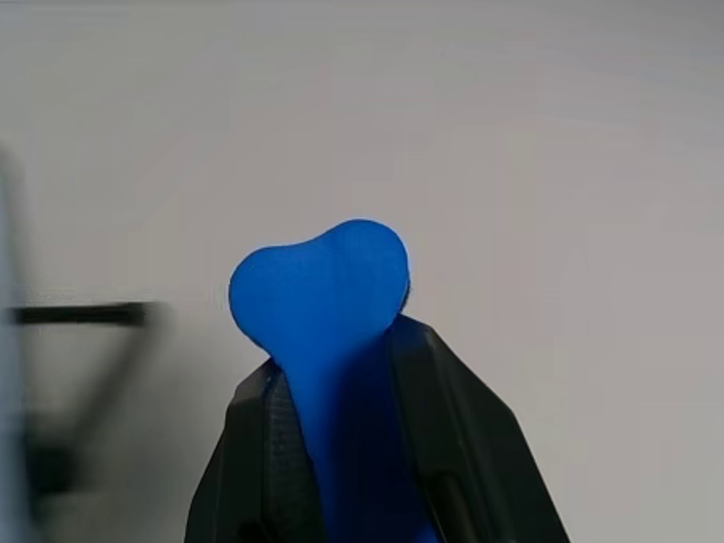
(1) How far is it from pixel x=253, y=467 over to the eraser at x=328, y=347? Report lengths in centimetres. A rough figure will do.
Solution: 3 centimetres
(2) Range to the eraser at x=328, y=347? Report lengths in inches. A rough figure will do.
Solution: 5 inches
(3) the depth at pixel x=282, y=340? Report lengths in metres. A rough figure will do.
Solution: 0.12 metres
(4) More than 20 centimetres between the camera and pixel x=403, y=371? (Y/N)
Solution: N
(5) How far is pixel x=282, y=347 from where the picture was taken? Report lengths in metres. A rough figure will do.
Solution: 0.12 metres
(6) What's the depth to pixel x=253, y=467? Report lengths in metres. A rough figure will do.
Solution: 0.10 metres
